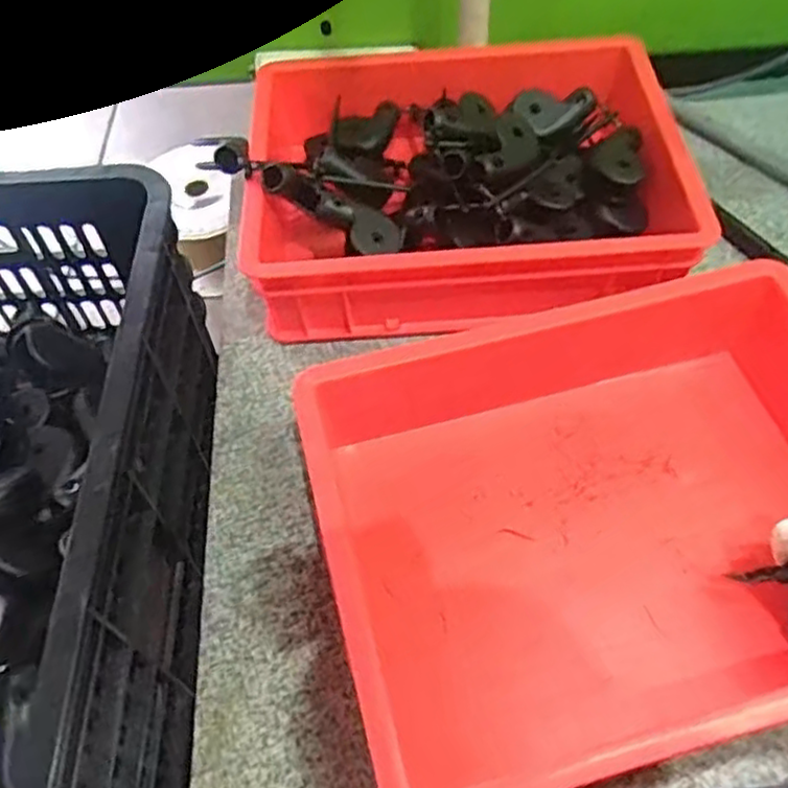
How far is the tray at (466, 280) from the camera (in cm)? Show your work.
Opposite edges: (238, 228), (707, 191)
Real span ≈ 39.2 cm
Apparent span = √((707 - 238)² + (228 - 191)²) = 470 px
Focal length ≈ 740 px
Distance from the camera = focal length · real span / apparent span = 740 · 39.2 / 470 = 61.7 cm
